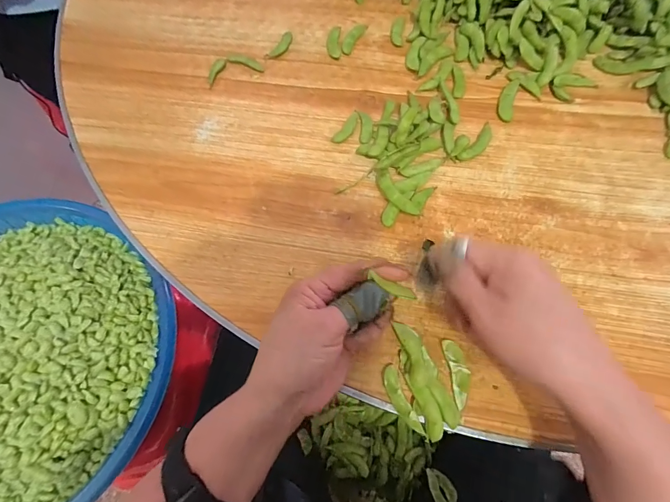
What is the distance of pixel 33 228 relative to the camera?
0.513 metres

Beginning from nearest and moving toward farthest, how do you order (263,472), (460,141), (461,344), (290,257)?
1. (263,472)
2. (461,344)
3. (290,257)
4. (460,141)

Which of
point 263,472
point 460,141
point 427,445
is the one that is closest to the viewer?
point 263,472

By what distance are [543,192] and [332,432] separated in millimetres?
391

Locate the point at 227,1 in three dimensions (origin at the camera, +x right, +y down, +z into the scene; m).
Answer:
(-0.136, -0.317, 0.474)

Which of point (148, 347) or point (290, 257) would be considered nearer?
point (290, 257)

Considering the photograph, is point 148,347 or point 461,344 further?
point 148,347

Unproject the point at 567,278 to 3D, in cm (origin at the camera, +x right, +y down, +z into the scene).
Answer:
(20.6, 2.5, 33.0)

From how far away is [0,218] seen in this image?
19.98 inches

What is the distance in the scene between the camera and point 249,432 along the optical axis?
245 millimetres

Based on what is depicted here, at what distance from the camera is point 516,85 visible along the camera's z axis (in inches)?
15.93

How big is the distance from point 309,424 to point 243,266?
11.11 inches

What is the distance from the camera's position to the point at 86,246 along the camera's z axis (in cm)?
49.0

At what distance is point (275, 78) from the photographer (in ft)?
1.385

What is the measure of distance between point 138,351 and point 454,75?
1.551ft

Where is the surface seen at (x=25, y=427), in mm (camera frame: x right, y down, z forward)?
(-311, 178, 375)

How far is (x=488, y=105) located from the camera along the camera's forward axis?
40.4cm

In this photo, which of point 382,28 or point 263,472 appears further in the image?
point 382,28

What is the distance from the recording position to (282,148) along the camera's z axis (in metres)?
0.386

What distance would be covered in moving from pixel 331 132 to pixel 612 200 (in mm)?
281

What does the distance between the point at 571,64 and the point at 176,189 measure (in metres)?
0.449

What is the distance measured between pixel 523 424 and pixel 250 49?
470 mm

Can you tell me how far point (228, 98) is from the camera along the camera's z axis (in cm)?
41.2
